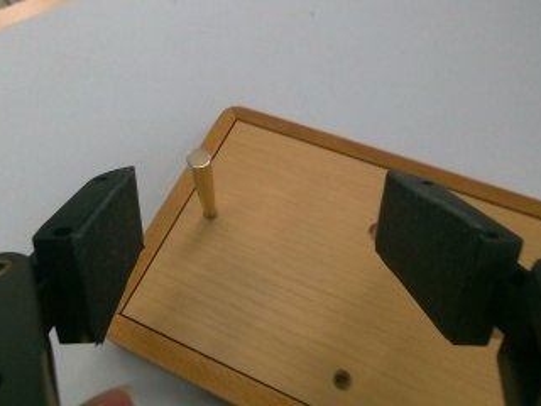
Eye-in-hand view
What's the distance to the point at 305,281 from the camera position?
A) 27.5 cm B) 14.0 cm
B
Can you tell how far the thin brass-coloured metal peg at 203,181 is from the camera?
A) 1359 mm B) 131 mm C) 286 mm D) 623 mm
B
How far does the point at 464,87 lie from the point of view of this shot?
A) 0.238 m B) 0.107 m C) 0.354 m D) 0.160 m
A
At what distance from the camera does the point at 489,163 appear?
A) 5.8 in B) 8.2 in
B
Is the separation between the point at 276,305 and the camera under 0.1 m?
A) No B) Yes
A
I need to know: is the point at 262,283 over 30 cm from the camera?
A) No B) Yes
A
